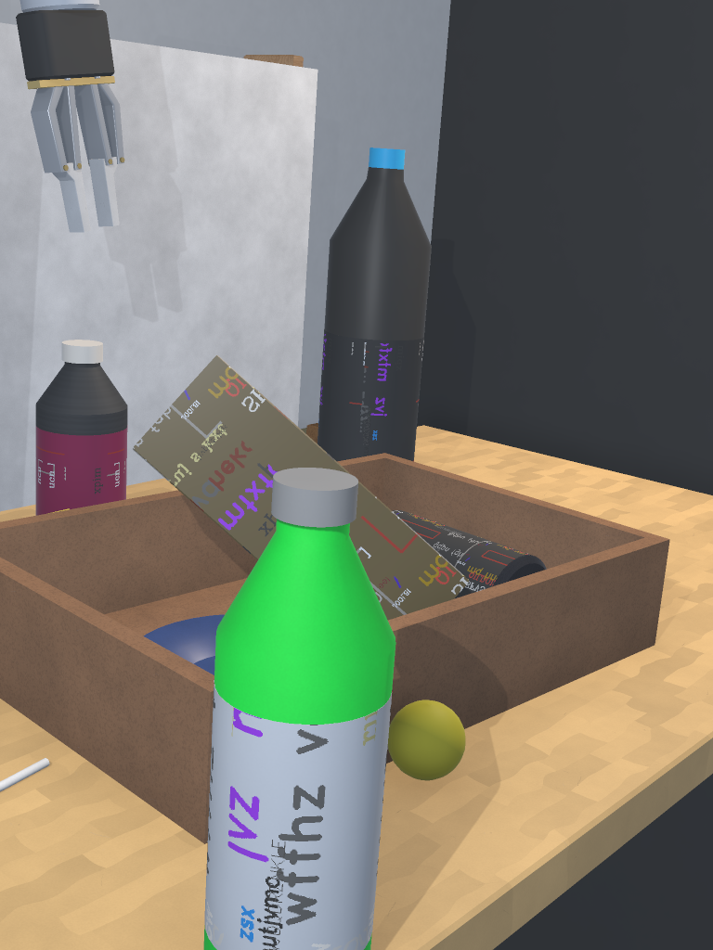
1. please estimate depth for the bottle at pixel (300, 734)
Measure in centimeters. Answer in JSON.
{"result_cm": 40.5}
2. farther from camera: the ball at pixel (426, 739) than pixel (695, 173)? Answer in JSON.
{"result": false}
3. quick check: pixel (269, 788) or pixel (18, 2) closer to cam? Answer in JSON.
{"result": "pixel (269, 788)"}
